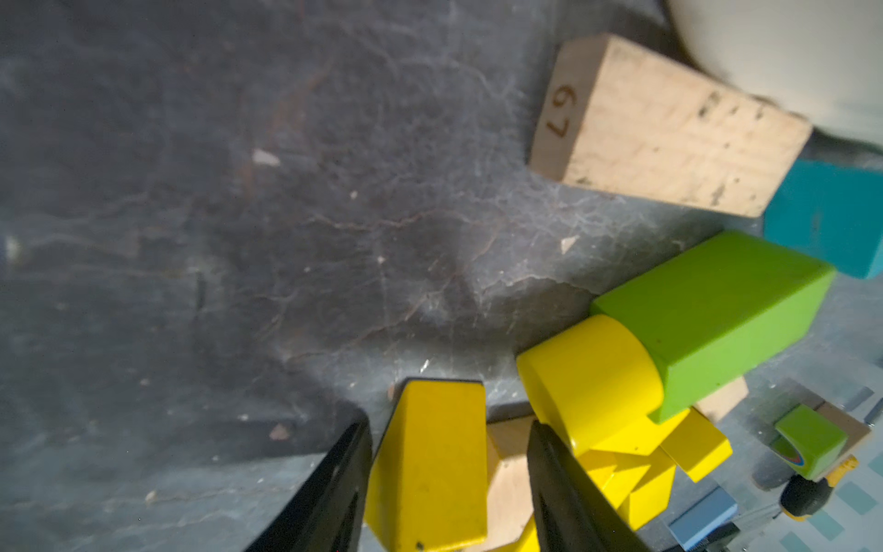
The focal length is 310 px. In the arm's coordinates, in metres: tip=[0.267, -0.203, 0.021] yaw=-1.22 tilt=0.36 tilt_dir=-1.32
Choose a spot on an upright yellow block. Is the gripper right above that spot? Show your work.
Upright yellow block: pixel (429, 454)
Going straight down, the gripper lands at: (445, 442)
Gap right in the picture ~ -0.007 m
Gap up in the picture ~ 0.004 m
Picture right, in the arm's axes = (cos(yaw), sin(yaw)) = (cos(-1.22), sin(-1.22)) = (0.344, -0.939)
Picture up, in the arm's axes = (-sin(yaw), cos(yaw)) = (0.939, 0.344)
Move = gap right * picture right + gap up * picture up = -0.007 * (0.344, -0.939) + 0.004 * (0.939, 0.344) = (0.001, 0.008) m
Goal = tip + move = (0.267, -0.203) + (0.001, 0.008) = (0.268, -0.195) m
Length of the move = sqrt(0.001**2 + 0.008**2) = 0.008 m
Lined up (within 0.02 m)? 0.008 < 0.02, so yes
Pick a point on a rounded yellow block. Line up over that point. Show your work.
Rounded yellow block: pixel (587, 382)
Going straight down, the gripper lands at: (445, 442)
Gap right in the picture ~ 0.039 m
Gap up in the picture ~ 0.021 m
Picture right, in the arm's axes = (cos(yaw), sin(yaw)) = (cos(-1.22), sin(-1.22)) = (0.344, -0.939)
Picture up, in the arm's axes = (-sin(yaw), cos(yaw)) = (0.939, 0.344)
Move = gap right * picture right + gap up * picture up = 0.039 * (0.344, -0.939) + 0.021 * (0.939, 0.344) = (0.033, -0.029) m
Goal = tip + move = (0.267, -0.203) + (0.033, -0.029) = (0.300, -0.232) m
Length of the move = sqrt(0.033**2 + (-0.029)**2) = 0.044 m
Lined up before the move (within 0.02 m)? 0.044 >= 0.02, so no
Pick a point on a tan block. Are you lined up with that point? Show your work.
Tan block: pixel (659, 134)
Going straight down, the gripper lands at: (445, 442)
Gap right in the picture ~ 0.045 m
Gap up in the picture ~ 0.082 m
Picture right, in the arm's axes = (cos(yaw), sin(yaw)) = (cos(-1.22), sin(-1.22)) = (0.344, -0.939)
Picture up, in the arm's axes = (-sin(yaw), cos(yaw)) = (0.939, 0.344)
Move = gap right * picture right + gap up * picture up = 0.045 * (0.344, -0.939) + 0.082 * (0.939, 0.344) = (0.092, -0.014) m
Goal = tip + move = (0.267, -0.203) + (0.092, -0.014) = (0.359, -0.217) m
Length of the move = sqrt(0.092**2 + (-0.014)**2) = 0.093 m
Lined up (within 0.02 m)? 0.093 >= 0.02, so no
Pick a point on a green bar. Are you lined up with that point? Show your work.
Green bar: pixel (716, 310)
Going straight down, the gripper lands at: (445, 442)
Gap right in the picture ~ 0.076 m
Gap up in the picture ~ 0.037 m
Picture right, in the arm's axes = (cos(yaw), sin(yaw)) = (cos(-1.22), sin(-1.22)) = (0.344, -0.939)
Picture up, in the arm's axes = (-sin(yaw), cos(yaw)) = (0.939, 0.344)
Move = gap right * picture right + gap up * picture up = 0.076 * (0.344, -0.939) + 0.037 * (0.939, 0.344) = (0.061, -0.059) m
Goal = tip + move = (0.267, -0.203) + (0.061, -0.059) = (0.328, -0.262) m
Length of the move = sqrt(0.061**2 + (-0.059)**2) = 0.085 m
Lined up (within 0.02 m)? 0.085 >= 0.02, so no
